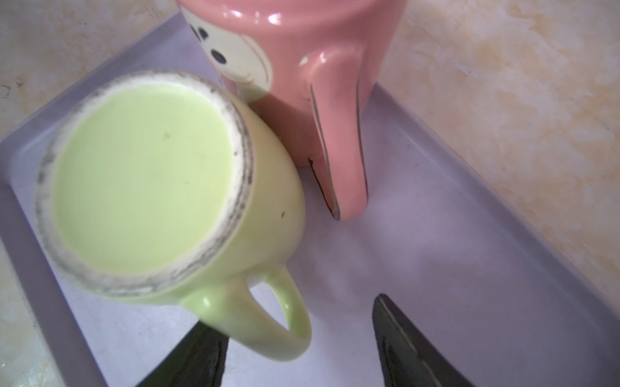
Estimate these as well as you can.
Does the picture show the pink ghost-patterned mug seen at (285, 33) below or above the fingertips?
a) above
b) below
a
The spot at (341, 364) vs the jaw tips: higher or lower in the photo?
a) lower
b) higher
a
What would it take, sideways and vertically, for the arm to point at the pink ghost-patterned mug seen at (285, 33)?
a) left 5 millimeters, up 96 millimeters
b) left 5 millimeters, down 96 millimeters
a
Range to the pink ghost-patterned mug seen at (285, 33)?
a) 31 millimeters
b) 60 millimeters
b
